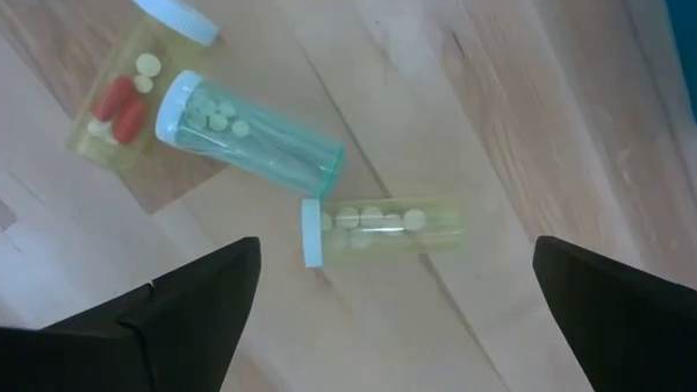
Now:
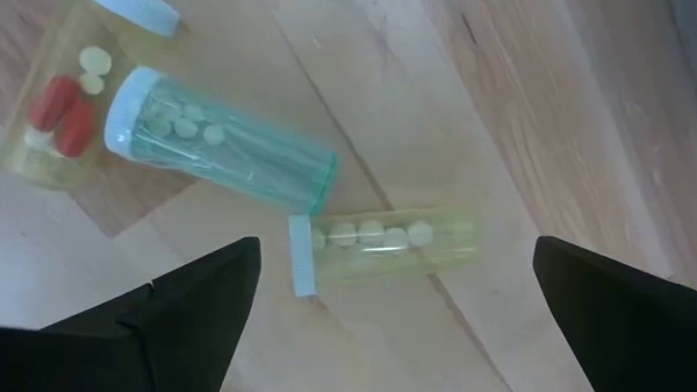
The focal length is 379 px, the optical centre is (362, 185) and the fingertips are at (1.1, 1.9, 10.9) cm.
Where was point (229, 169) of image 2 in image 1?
[253, 156]
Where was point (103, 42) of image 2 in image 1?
[155, 50]
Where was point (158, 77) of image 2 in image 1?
[200, 80]
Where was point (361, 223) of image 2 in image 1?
[363, 209]
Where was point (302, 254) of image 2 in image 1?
[312, 232]
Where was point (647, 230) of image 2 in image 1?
[619, 224]
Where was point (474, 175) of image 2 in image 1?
[462, 169]
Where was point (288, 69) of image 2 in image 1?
[304, 74]
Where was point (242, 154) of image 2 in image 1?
[264, 144]
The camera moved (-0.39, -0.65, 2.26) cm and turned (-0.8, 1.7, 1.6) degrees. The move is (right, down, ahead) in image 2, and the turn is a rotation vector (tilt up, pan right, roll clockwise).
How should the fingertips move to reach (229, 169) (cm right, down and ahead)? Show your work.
In image 1: (253, 156)
Lens distortion: small
With the camera's turn undone = (253, 156) rotated by (0.8, -1.7, -1.6) degrees = (240, 154)
Parallax in y = 154 − 169 = -15 px
Pixels from centre = 154 − 185 = -31 px
Depth = (focal length × move down − pixels from centre × move ahead) / parallax = (379 × (-0.65) − (-31) × 2.26) / (-15) = (-246.35 − (-70.06)) / (-15) = -176.29 / (-15) = 11.8 cm
Right of the camera = (x − centre x) × depth / focal length = (229 − 362) × 11.8 / 379 = -4.1 cm
Down from the camera = (y − centre y) × depth / focal length = (169 − 185) × 11.8 / 379 = -0.5 cm
Offset = (right, down, depth) − fingertips = (-4.1, -0.5, 11.8) − (1.1, 1.9, 10.9) = (-5.2, -2.4, 0.9) cm
If I closed now, would that point be between the fingertips? no
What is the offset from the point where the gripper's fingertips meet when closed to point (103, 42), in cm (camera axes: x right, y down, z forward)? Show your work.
In image 1: (155, 50)
Lens distortion: small
With the camera's turn undone = (155, 50) rotated by (0.8, -1.7, -1.6) degrees = (135, 48)
Parallax in x = 135 − 103 = 32 px
Pixels from centre = 135 − 362 = -227 px
Depth = (focal length × move right − pixels from centre × move ahead) / parallax = (379 × (-0.39) − (-227) × 2.26) / 32 = (-147.81 − (-513.02)) / 32 = 365.21 / 32 = 11.4 cm
Right of the camera = (x − centre x) × depth / focal length = (103 − 362) × 11.4 / 379 = -7.8 cm
Down from the camera = (y − centre y) × depth / focal length = (42 − 185) × 11.4 / 379 = -4.3 cm
Offset = (right, down, depth) − fingertips = (-7.8, -4.3, 11.4) − (1.1, 1.9, 10.9) = (-8.9, -6.2, 0.5) cm
If I closed now, would that point be between the fingertips? no
